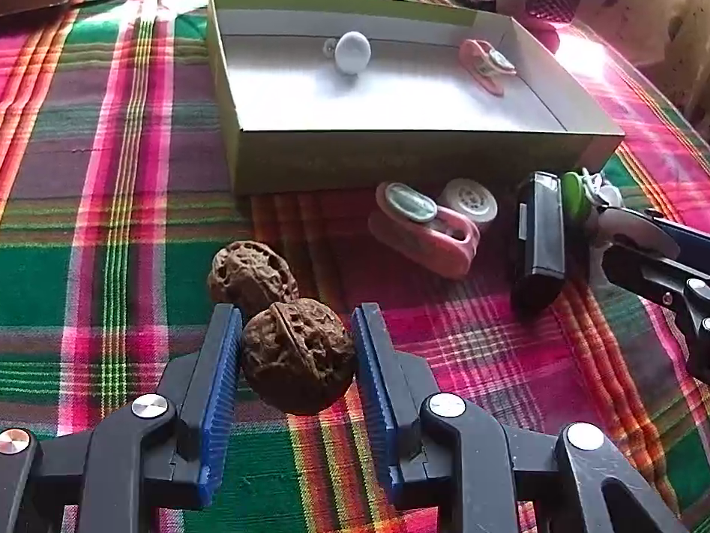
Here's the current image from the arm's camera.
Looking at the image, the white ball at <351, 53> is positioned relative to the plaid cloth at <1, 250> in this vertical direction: up.
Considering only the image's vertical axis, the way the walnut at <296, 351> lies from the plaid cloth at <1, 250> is down.
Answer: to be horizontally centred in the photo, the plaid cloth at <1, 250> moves right.
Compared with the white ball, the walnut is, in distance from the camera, closer.
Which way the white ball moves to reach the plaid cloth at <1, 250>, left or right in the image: left.
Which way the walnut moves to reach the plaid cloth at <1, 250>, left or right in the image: left.
